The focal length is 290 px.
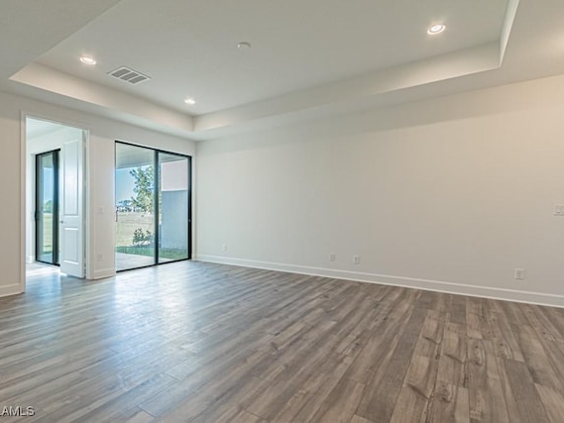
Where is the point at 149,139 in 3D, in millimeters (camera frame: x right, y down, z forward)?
(-2679, -1457, 5885)

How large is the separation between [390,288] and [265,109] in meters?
3.61

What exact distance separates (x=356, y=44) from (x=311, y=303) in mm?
3184

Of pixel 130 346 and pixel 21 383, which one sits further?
pixel 130 346

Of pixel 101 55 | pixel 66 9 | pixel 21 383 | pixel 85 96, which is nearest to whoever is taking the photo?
pixel 21 383

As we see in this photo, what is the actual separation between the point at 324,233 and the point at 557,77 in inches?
147

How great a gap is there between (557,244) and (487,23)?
2.77 meters

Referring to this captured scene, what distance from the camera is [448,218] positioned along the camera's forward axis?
167 inches

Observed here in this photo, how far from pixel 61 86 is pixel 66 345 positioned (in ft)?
11.3

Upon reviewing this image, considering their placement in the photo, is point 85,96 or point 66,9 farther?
point 85,96

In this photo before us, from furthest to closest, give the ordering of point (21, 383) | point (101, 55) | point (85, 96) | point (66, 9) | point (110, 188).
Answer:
point (110, 188)
point (85, 96)
point (101, 55)
point (66, 9)
point (21, 383)

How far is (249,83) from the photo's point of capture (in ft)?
14.6

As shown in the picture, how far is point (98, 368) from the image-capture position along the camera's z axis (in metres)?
2.19

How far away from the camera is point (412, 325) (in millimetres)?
3016

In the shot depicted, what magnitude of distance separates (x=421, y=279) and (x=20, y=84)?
20.0 ft

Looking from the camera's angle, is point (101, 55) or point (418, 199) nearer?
point (101, 55)

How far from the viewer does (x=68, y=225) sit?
5.43m

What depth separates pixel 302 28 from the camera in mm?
3083

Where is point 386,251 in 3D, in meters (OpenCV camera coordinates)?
(1.68, 0.64, 4.70)

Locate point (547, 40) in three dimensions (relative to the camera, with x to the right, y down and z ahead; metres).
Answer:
(2.60, -1.67, 2.84)

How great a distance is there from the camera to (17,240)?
417cm

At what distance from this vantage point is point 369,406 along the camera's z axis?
1.78 meters

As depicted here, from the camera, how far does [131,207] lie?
19.3ft
